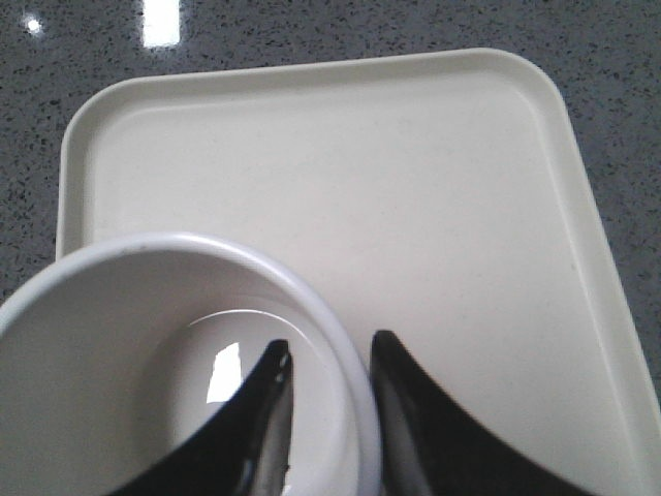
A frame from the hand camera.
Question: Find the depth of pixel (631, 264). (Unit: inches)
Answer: 8.7 inches

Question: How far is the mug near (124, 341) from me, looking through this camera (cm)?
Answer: 15.5 centimeters

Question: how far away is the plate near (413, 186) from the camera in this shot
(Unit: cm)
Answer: 22.8 centimeters

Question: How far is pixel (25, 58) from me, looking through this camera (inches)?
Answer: 9.6 inches

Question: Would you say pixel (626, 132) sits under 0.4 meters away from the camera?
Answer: yes

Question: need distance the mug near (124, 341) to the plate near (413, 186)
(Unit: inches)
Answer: 5.3 inches

